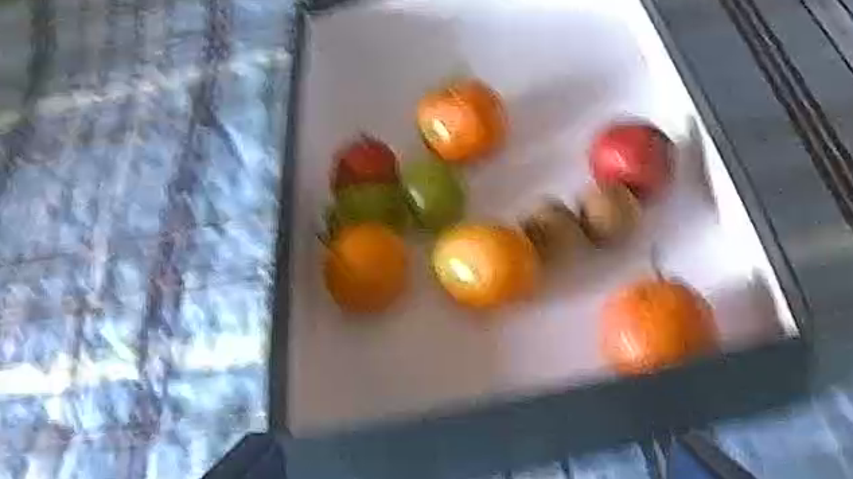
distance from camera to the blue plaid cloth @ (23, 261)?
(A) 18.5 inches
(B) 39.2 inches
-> (A)
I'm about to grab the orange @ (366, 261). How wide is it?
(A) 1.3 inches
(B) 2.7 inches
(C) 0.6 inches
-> (A)
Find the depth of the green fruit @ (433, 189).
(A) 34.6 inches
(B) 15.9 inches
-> (B)
